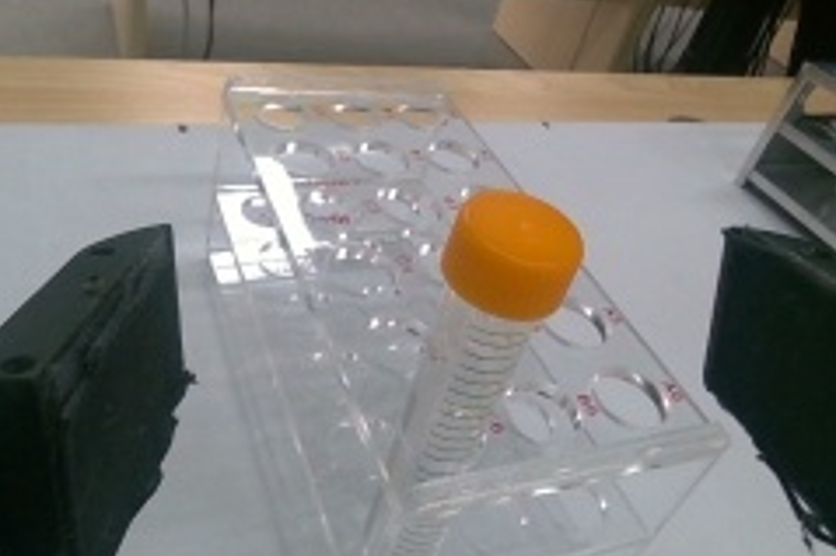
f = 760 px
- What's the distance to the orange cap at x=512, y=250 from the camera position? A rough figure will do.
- 11 centimetres
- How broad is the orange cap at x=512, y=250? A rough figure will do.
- 2 centimetres
